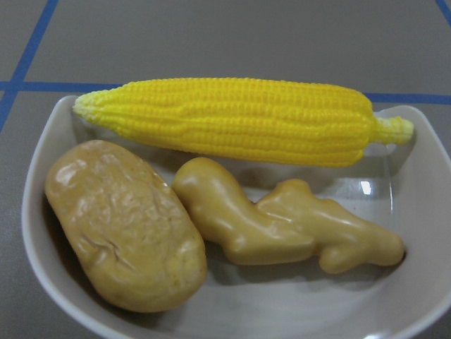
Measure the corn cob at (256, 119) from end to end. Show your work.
Actual size ≈ 19.9 cm
Edge pixels: (74, 105), (412, 132)
Apparent size = sqrt((412 - 74)^2 + (132 - 105)^2) = 339 px
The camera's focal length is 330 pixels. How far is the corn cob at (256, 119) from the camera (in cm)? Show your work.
Depth = focal length * actual size / apparent size = 330 * 19.9 / 339 = 19.4 cm
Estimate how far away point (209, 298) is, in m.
0.178
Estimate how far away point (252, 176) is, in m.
0.217
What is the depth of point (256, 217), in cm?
16.9
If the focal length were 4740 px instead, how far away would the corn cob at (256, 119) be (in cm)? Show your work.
Depth = focal length * actual size / apparent size = 4740 * 19.9 / 339 = 278.2 cm
